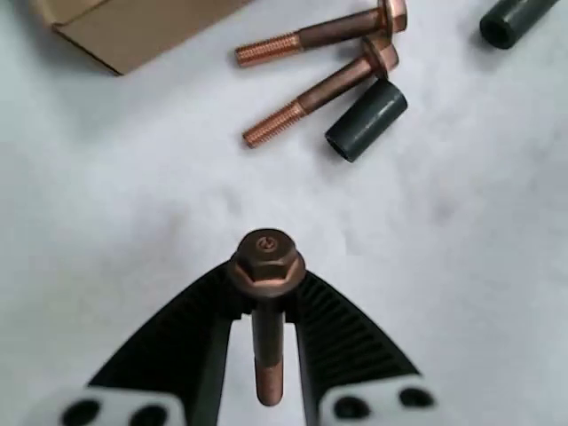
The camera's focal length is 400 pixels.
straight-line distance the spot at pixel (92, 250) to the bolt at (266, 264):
11.9 cm
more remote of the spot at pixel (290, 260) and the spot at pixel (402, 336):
the spot at pixel (402, 336)
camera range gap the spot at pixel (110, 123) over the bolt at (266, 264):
8.0 cm
